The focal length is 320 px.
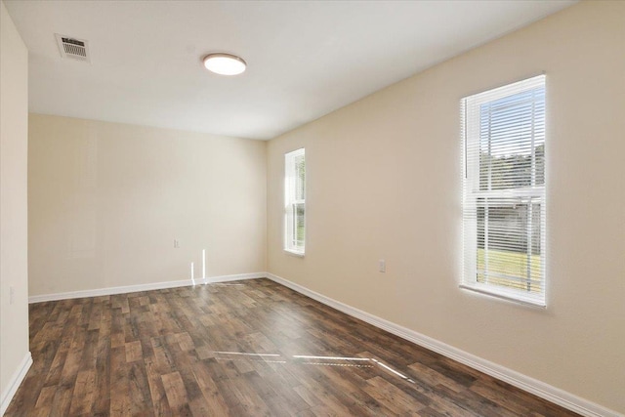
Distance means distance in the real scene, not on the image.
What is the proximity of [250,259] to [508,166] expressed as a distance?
455 cm

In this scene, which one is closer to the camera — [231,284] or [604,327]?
[604,327]

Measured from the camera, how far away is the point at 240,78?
3156 mm

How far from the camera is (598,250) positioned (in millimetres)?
1909

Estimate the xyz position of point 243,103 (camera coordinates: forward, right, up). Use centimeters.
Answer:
(387, -82, 126)

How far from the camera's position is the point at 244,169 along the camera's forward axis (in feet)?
19.2

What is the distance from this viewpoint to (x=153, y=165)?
5.07m

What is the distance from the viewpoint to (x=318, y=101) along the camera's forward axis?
149 inches

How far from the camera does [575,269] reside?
200cm

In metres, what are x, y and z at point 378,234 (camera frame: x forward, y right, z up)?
(3.47, 0.71, -0.28)

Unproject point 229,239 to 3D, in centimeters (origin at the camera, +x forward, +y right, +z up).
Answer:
(571, -145, -55)

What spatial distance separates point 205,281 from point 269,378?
3378 mm

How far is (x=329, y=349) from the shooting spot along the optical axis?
9.48 ft

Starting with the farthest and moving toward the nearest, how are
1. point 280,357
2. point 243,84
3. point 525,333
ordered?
point 243,84 → point 280,357 → point 525,333

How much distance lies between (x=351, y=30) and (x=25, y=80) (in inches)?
98.6

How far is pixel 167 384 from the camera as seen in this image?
231cm

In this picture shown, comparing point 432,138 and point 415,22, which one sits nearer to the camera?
point 415,22

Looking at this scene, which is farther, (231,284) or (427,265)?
(231,284)

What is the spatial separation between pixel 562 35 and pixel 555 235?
1.28m

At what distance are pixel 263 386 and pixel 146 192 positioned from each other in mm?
3828

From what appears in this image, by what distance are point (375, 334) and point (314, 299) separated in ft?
4.73

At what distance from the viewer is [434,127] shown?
9.39ft

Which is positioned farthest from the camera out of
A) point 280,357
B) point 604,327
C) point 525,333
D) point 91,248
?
point 91,248
